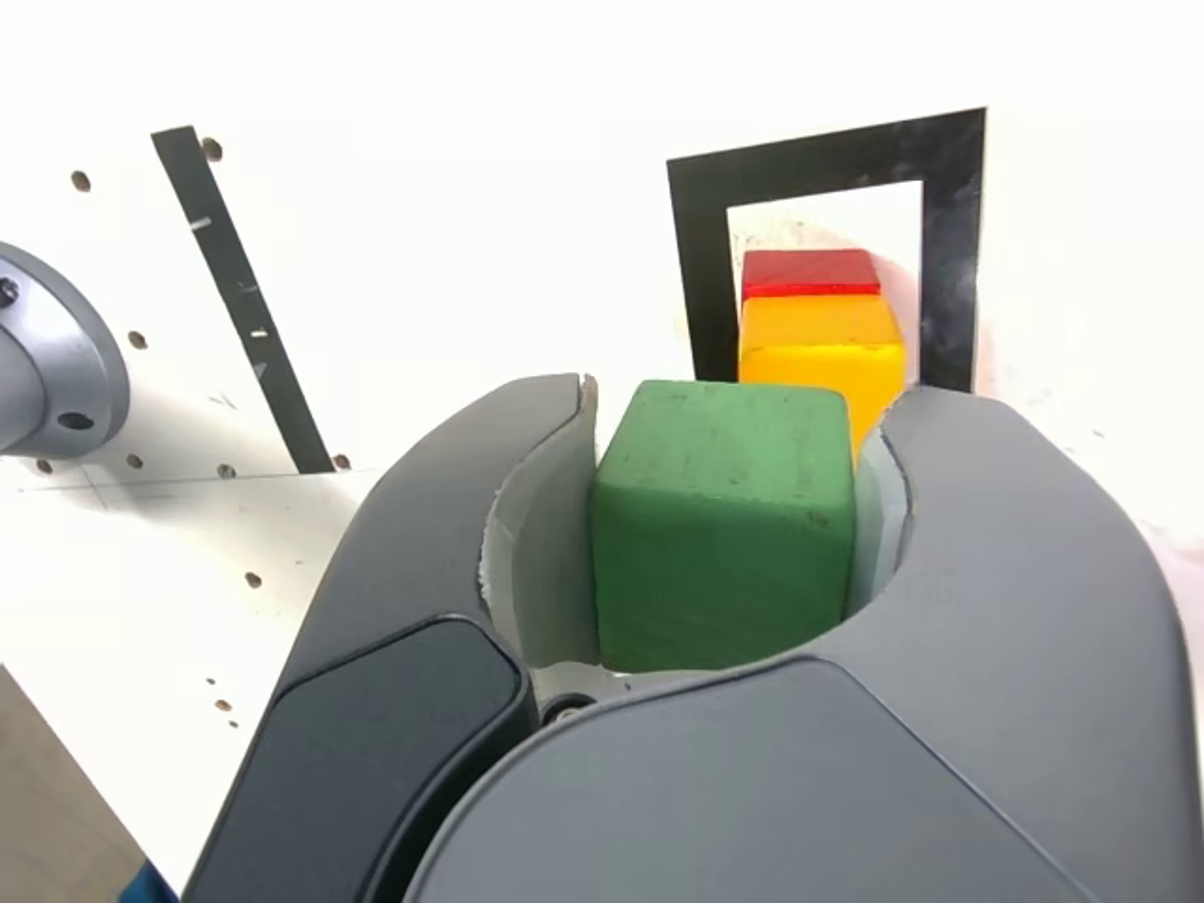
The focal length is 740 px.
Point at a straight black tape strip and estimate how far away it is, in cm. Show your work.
Position in the image: (177, 145)
Opposite edges: (171, 131), (314, 471)
Apparent span = √((314 − 171)² + (471 − 131)²) = 369 px
Actual span ≈ 14.8 cm
Distance = focal length × actual span / apparent span = 740 × 14.8 / 369 = 29.7 cm
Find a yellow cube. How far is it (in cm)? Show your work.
Position in the image: (838, 343)
Opposite edges: (740, 374), (905, 374)
Apparent span = 905 − 740 = 165 px
Actual span ≈ 3.9 cm
Distance = focal length × actual span / apparent span = 740 × 3.9 / 165 = 17.5 cm
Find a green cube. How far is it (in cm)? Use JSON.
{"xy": [721, 503], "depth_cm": 10.4}
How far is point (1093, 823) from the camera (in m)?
0.050
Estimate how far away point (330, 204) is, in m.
0.274
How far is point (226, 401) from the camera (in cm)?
33.1
